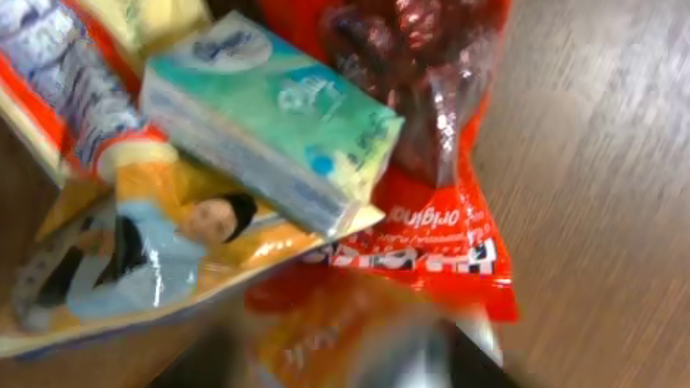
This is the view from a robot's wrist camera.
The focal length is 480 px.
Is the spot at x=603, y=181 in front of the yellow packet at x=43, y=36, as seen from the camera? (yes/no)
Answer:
no
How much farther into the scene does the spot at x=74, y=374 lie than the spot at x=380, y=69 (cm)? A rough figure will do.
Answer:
8 cm
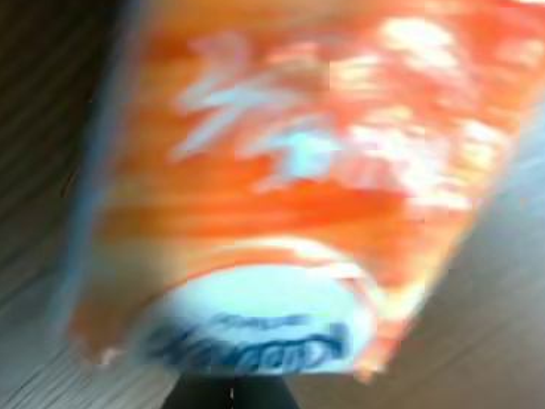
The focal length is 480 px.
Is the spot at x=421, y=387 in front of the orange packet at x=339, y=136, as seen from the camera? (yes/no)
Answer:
no
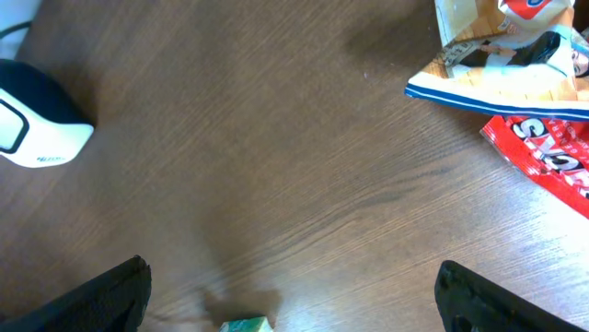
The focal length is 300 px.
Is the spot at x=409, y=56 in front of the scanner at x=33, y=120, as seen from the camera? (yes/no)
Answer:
yes
